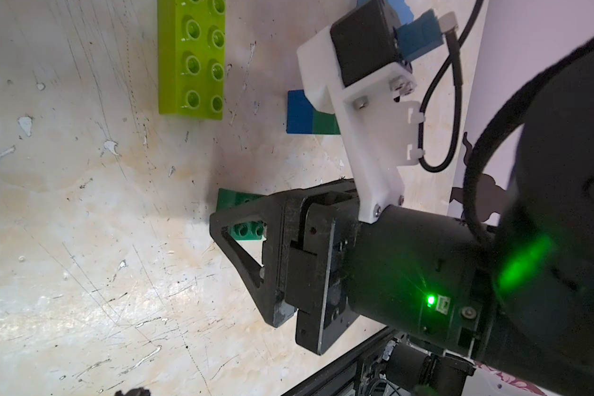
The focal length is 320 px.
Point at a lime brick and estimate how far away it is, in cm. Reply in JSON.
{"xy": [189, 4], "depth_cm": 16.2}
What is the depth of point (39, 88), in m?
0.14
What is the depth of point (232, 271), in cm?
24.6
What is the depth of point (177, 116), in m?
0.19
